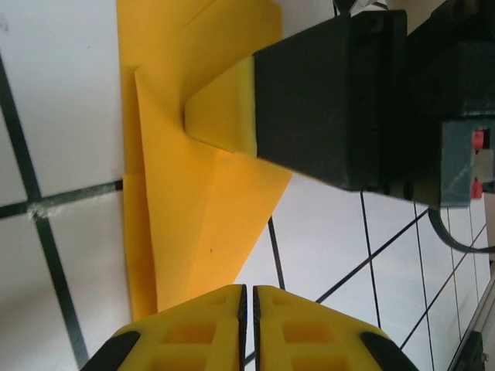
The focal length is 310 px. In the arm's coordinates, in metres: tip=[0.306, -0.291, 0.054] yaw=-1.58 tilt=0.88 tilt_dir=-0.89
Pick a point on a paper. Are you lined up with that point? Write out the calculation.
Paper: pixel (193, 217)
Where the gripper would land, going straight down: (175, 274)
Offset right in the image ≈ 0.009 m
Offset up in the image ≈ 0.023 m
Image right, in the arm's axes = (cos(yaw), sin(yaw)) = (cos(-1.58), sin(-1.58)) = (-0.009, -1.000)
Image up, in the arm's axes = (-sin(yaw), cos(yaw)) = (1.000, -0.009)
Move = offset right × image right + offset up × image up = 0.009 × (-0.009, -1.000) + 0.023 × (1.000, -0.009) = (0.023, -0.009) m
New position = tip + move = (0.306, -0.291) + (0.023, -0.009) = (0.329, -0.300) m
Length of the move = √(0.023² + (-0.009)²) = 0.025 m
Lined up (within 0.02 m)? 0.025 ≥ 0.02, so no
